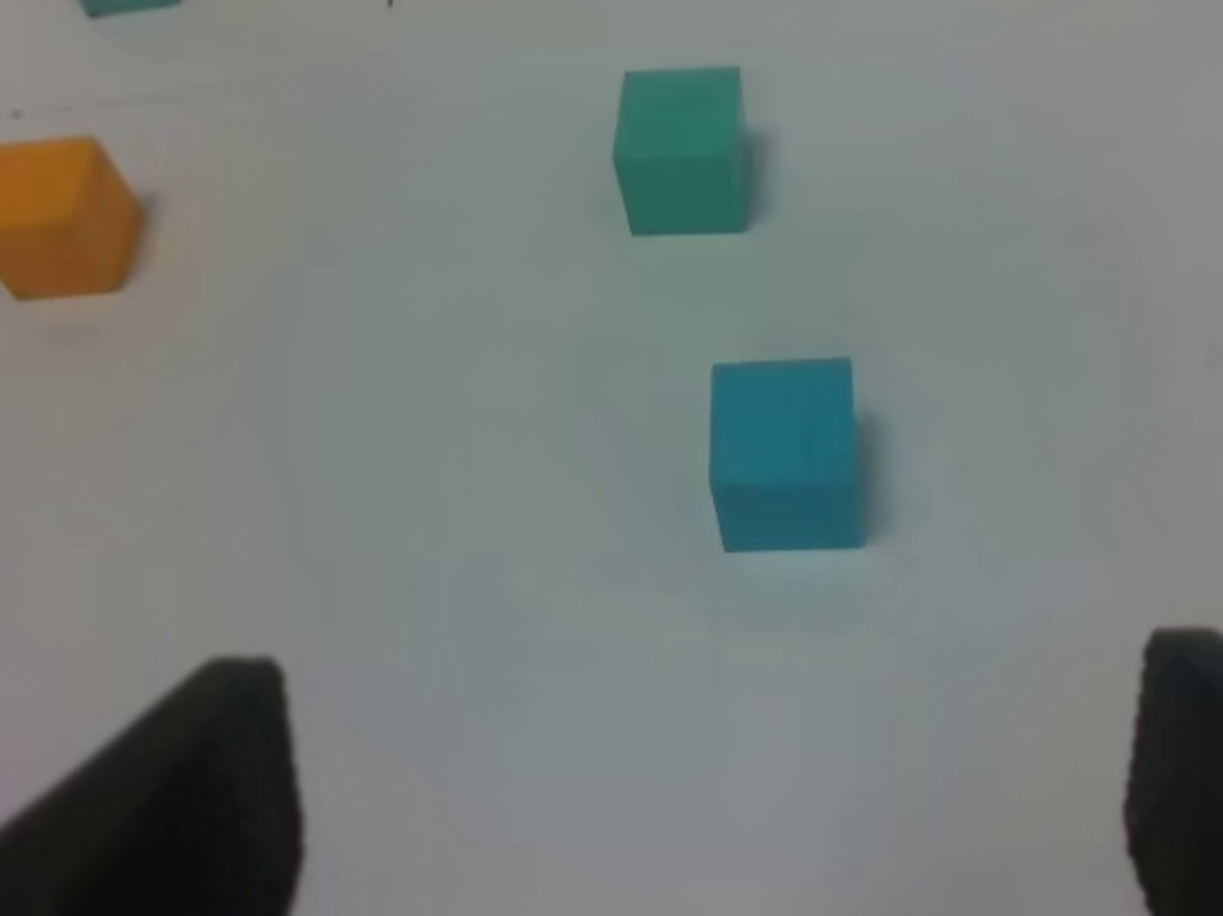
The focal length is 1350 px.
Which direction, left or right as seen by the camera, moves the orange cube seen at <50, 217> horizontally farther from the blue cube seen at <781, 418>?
left
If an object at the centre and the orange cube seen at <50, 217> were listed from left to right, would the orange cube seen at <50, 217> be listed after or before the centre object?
before
